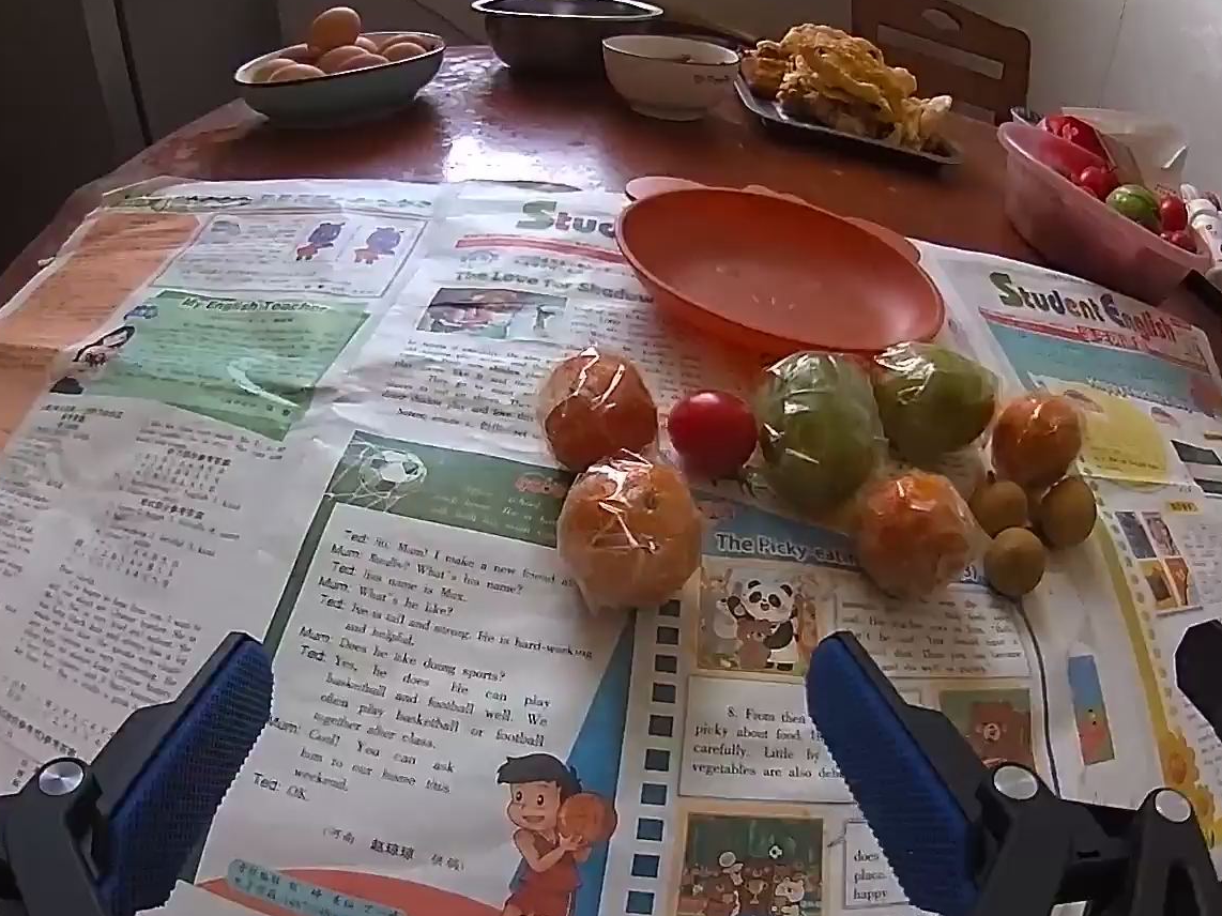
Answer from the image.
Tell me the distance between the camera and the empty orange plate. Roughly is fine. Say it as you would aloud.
Thirty-one centimetres
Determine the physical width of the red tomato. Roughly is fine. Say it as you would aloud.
Three centimetres
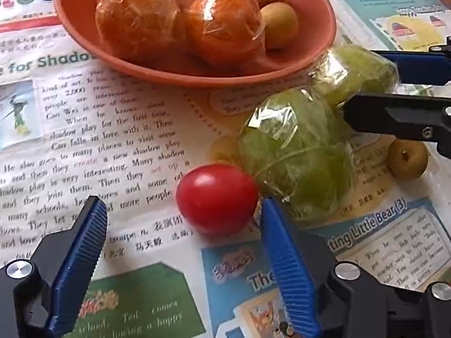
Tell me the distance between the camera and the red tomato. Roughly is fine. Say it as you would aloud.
Twelve centimetres
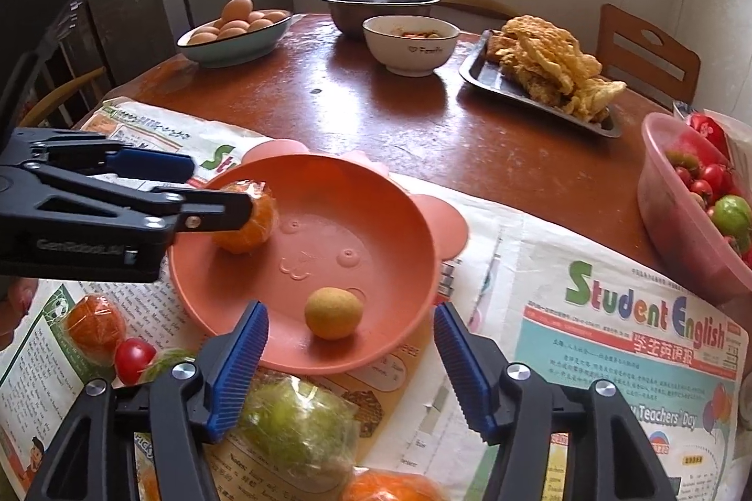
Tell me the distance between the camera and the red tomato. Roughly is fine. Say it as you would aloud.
Thirteen centimetres
